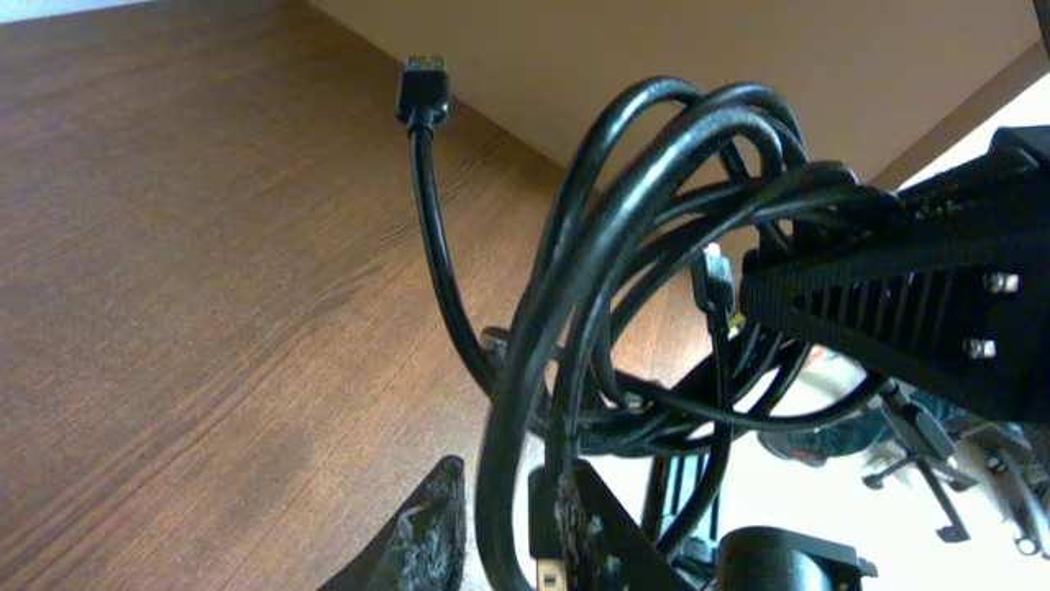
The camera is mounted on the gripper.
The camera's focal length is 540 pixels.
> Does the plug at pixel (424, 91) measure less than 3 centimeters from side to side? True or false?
True.
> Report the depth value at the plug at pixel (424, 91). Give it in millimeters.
157 millimeters.
